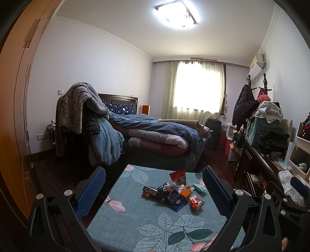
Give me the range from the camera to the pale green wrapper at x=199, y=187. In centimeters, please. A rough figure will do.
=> Roughly 52 centimeters.
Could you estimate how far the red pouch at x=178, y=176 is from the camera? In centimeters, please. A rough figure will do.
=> It's 58 centimeters away.
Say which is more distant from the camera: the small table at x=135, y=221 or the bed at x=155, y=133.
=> That would be the bed.
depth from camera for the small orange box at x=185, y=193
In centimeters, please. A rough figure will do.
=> 46 centimeters or so.
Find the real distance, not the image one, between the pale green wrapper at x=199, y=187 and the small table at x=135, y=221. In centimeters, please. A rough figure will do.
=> The distance is about 35 centimeters.
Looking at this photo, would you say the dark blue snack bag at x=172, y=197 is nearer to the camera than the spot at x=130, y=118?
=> Yep
